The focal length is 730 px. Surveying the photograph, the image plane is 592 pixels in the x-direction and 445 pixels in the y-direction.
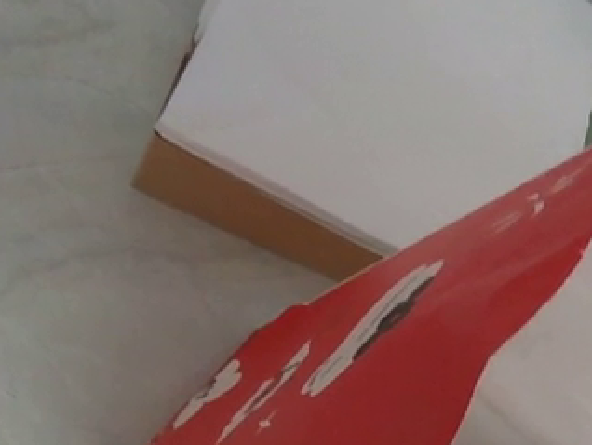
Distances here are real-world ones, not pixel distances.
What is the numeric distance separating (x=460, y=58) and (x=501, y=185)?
2.68 inches

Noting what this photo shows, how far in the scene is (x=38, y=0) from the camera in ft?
1.213

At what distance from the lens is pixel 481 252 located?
0.422ft

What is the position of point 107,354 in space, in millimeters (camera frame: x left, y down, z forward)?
(81, 58, 327)

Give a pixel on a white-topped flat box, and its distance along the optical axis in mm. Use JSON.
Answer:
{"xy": [384, 67], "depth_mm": 352}

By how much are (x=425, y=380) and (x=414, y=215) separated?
0.239 metres

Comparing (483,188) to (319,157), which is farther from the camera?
(483,188)

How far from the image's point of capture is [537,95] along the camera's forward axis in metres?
0.382

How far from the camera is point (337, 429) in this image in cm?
11.3

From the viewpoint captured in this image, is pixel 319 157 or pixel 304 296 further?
pixel 304 296

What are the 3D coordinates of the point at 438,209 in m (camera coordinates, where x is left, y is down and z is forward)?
(-0.067, -0.006, 0.338)

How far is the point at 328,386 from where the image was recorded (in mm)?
137

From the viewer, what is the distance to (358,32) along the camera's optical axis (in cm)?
35.3

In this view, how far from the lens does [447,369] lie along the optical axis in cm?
9.5

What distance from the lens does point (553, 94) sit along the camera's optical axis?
1.271 feet

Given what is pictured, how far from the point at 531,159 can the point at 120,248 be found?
0.676ft

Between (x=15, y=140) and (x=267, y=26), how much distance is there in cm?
12.2

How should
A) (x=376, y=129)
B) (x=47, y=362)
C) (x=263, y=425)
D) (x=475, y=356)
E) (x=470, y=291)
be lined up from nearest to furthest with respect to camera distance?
(x=475, y=356)
(x=470, y=291)
(x=263, y=425)
(x=47, y=362)
(x=376, y=129)
